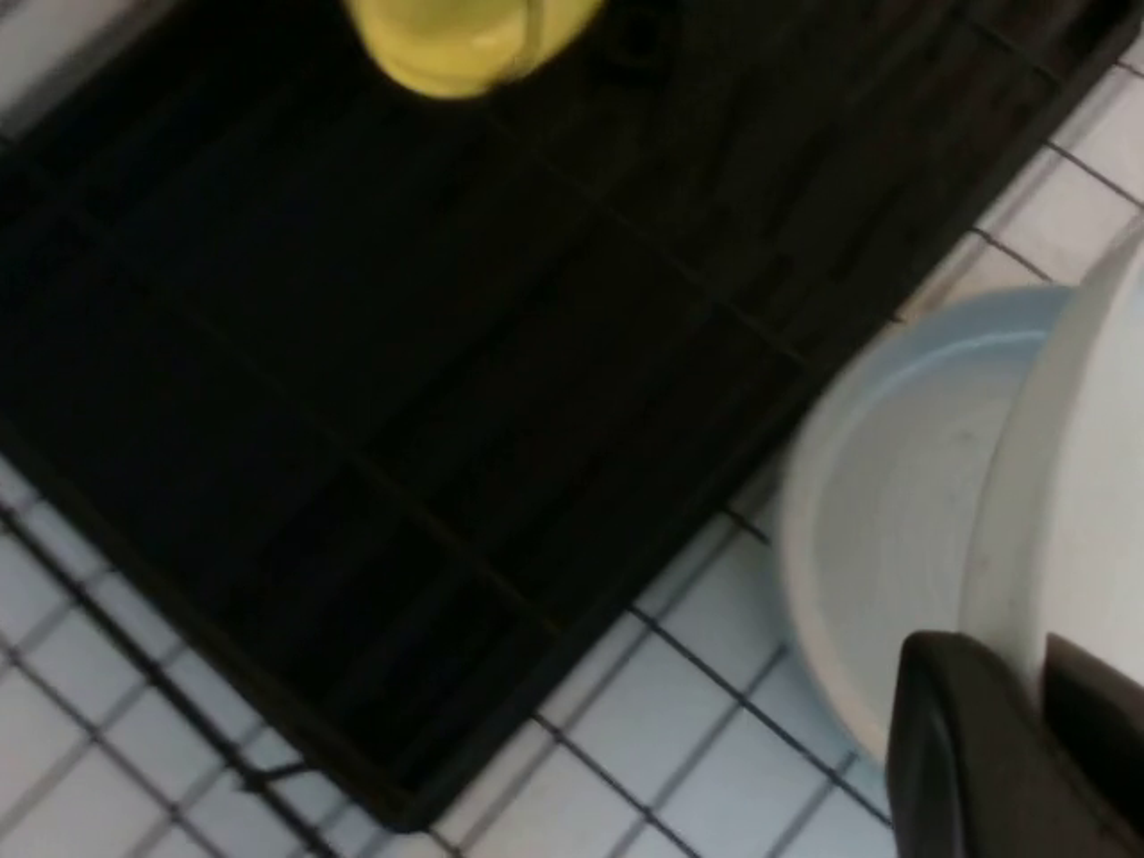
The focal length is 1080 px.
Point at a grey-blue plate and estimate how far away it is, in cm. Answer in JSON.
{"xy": [876, 537], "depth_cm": 37.3}
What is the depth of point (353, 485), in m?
0.39
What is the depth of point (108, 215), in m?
0.41
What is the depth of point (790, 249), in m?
0.41
